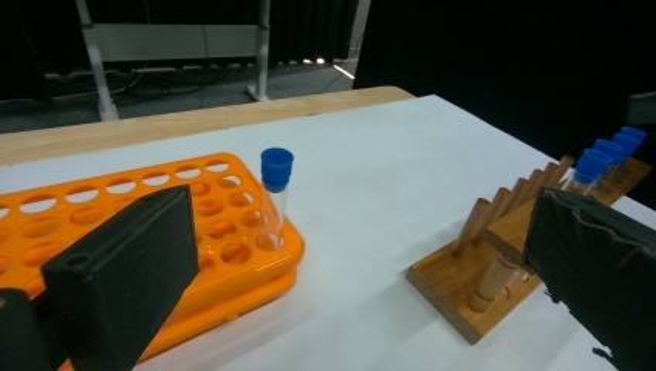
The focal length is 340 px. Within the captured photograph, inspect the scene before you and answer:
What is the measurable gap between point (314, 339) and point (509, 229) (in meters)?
0.140

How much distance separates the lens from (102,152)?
1.088ft

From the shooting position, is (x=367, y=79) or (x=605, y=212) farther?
(x=367, y=79)

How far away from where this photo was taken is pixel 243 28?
1648 mm

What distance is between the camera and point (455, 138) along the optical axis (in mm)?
490

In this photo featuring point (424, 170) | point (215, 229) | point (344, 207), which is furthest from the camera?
point (424, 170)

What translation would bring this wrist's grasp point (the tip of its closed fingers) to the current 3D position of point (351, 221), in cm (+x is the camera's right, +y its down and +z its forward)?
(1.2, 2.6, 19.8)

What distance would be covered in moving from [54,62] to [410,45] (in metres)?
1.795

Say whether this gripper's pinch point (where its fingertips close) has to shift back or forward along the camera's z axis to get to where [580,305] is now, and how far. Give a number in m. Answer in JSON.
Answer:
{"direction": "back", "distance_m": 0.044}

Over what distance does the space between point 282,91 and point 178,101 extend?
1.967ft

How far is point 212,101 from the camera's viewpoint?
180.8 centimetres

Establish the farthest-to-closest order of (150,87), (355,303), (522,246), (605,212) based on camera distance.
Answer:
(150,87) → (355,303) → (522,246) → (605,212)

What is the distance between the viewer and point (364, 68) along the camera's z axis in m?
1.564

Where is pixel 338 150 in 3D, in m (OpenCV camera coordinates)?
(0.012, -0.043, 0.410)

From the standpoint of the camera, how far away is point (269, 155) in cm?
16.9

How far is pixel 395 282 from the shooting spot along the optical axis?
26.5 cm

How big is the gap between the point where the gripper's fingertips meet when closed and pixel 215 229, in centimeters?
13.1

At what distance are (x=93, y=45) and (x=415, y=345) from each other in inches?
63.98

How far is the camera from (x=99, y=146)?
0.368 metres

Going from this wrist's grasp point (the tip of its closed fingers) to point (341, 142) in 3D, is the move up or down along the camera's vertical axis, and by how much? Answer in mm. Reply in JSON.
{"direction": "up", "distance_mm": 62}

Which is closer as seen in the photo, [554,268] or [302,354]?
[554,268]

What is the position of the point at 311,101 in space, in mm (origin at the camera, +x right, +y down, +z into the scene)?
(-28, -142, 562)

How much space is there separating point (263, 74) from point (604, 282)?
1.878m

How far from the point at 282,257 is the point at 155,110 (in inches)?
66.77

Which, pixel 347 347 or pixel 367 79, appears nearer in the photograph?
pixel 347 347

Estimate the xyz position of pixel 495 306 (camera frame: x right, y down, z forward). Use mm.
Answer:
(121, 87, 242)

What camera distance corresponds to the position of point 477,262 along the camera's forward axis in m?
0.275
